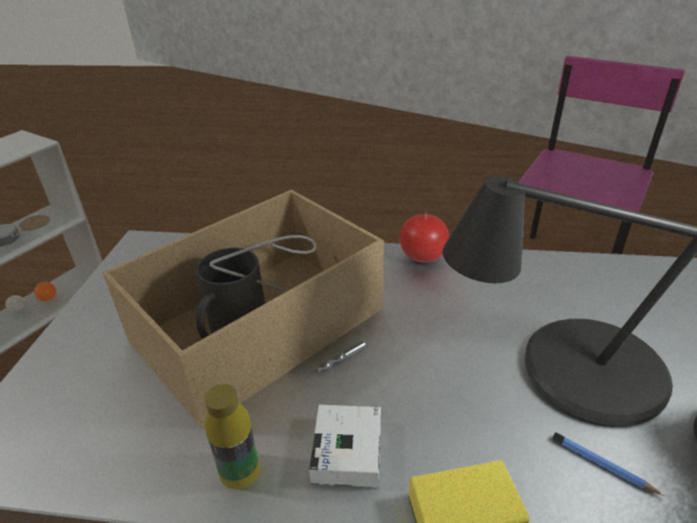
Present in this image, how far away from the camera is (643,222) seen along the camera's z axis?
0.537 m

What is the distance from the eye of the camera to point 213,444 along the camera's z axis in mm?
520

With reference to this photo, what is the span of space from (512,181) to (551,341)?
0.869 ft

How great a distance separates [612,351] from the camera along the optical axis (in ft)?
2.108

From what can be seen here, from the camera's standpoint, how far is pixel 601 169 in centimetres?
216.4

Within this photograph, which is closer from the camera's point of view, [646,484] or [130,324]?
[646,484]

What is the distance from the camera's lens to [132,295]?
2.328 ft

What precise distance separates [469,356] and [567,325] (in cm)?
14.2

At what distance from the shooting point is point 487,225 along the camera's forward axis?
53.1cm

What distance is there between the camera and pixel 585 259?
86.4 cm

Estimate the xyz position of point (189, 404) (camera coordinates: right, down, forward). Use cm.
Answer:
(-18.3, 16.4, 61.6)

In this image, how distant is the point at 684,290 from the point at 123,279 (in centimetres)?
79.6

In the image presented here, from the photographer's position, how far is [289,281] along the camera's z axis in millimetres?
836

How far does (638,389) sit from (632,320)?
0.084 m

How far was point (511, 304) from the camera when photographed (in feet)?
2.561

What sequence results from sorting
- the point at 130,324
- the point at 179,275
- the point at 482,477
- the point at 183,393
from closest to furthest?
the point at 482,477 < the point at 183,393 < the point at 130,324 < the point at 179,275

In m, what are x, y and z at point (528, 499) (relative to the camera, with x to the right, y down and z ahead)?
(0.182, 0.241, 0.541)

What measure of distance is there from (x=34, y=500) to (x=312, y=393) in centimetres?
31.2

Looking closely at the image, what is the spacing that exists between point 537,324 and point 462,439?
22.9 cm

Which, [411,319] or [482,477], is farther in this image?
[411,319]

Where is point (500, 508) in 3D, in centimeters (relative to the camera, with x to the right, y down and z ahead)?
(14.2, 23.0, 49.8)

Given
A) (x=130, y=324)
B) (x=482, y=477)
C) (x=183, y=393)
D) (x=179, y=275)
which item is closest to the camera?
(x=482, y=477)

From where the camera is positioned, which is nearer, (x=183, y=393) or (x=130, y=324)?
(x=183, y=393)
